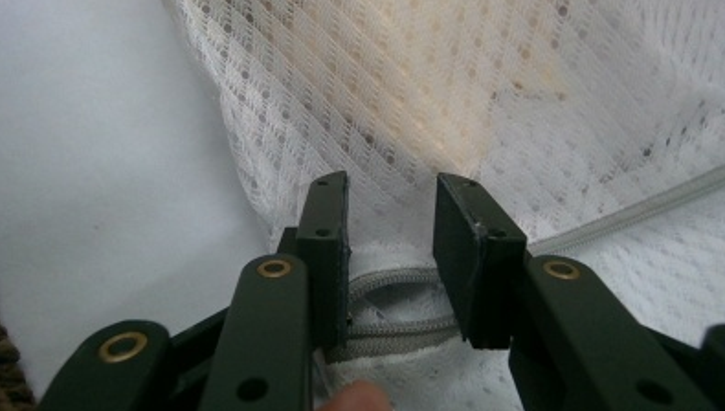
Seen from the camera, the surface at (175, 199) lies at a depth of 0.114 m.
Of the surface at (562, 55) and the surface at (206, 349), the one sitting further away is the surface at (562, 55).
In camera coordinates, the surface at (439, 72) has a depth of 0.129 m.
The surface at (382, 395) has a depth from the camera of 0.080 m.
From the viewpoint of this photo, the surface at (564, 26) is 0.149 m away.
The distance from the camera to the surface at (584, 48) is 0.150 m.
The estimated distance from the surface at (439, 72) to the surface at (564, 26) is 0.059 m.
